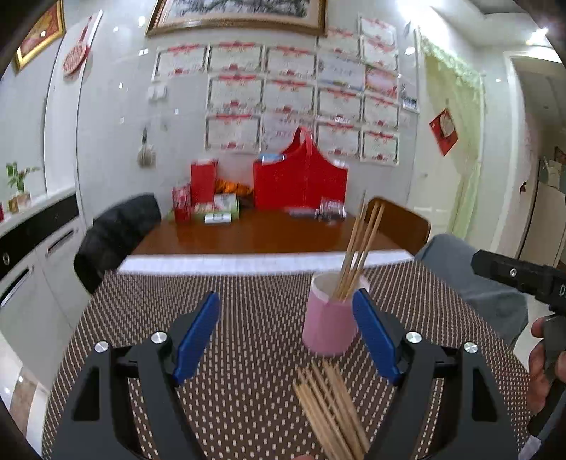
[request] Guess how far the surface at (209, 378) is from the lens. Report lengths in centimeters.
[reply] 23.6 cm.
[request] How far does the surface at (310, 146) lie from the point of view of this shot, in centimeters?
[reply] 82.7 cm.
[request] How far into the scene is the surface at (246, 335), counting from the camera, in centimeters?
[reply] 31.8 cm.
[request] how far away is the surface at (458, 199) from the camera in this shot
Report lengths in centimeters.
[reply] 155.0 cm.
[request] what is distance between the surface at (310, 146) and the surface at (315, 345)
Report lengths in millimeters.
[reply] 754 mm.
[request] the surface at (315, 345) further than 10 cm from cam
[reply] Yes.
